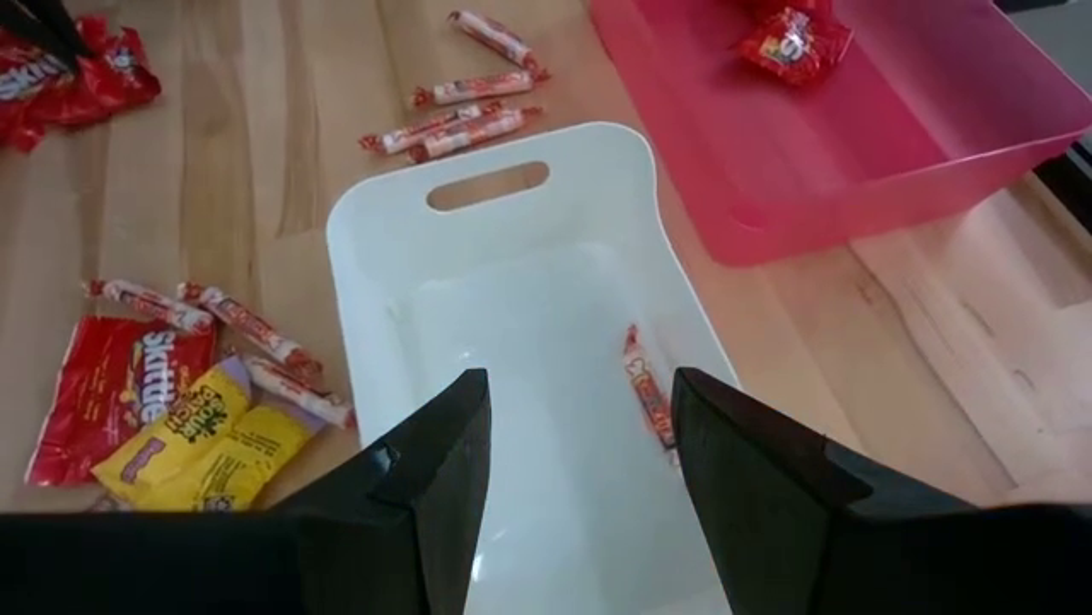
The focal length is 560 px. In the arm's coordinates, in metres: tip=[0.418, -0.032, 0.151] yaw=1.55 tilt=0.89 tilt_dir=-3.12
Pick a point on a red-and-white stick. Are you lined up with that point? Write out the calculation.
Red-and-white stick: at (649, 397)
Where the gripper would land if it went straight down: (586, 524)
Gap right in the picture ~ 0.031 m
Gap up in the picture ~ 0.053 m
Picture right, in the arm's axes = (cos(yaw), sin(yaw)) = (cos(1.55), sin(1.55)) = (0.021, 1.000)
Picture up, in the arm's axes = (-sin(yaw), cos(yaw)) = (-1.000, 0.021)
Move = gap right * picture right + gap up * picture up = 0.031 * (0.021, 1.000) + 0.053 * (-1.000, 0.021) = (-0.052, 0.032) m
New position = tip + move = (0.418, -0.032) + (-0.052, 0.032) = (0.366, 0.000) m
Length of the move = sqrt((-0.052)**2 + 0.032**2) = 0.061 m
Lined up (within 0.02 m)? 0.061 >= 0.02, so no
